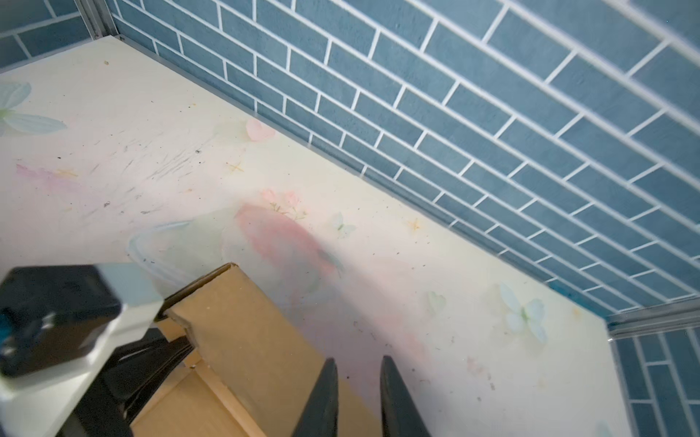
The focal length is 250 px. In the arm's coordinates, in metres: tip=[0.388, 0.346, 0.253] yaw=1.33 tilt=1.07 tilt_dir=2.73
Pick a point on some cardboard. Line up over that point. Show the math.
Cardboard: at (259, 363)
Going straight down, the gripper lands at: (295, 391)
Error right in the image ≈ -0.038 m
Error up in the image ≈ 0.009 m
Image right, in the arm's axes = (cos(yaw), sin(yaw)) = (cos(1.33), sin(1.33)) = (0.238, 0.971)
Image up, in the arm's axes = (-sin(yaw), cos(yaw)) = (-0.971, 0.238)
Move = error right × image right + error up × image up = -0.038 × (0.238, 0.971) + 0.009 × (-0.971, 0.238) = (-0.018, -0.035) m
Target = tip + move = (0.388, 0.346) + (-0.018, -0.035) = (0.370, 0.311) m
Distance to move = √((-0.018)² + (-0.035)²) = 0.039 m
Lined up to begin with (within 0.02 m)? 0.039 ≥ 0.02, so no
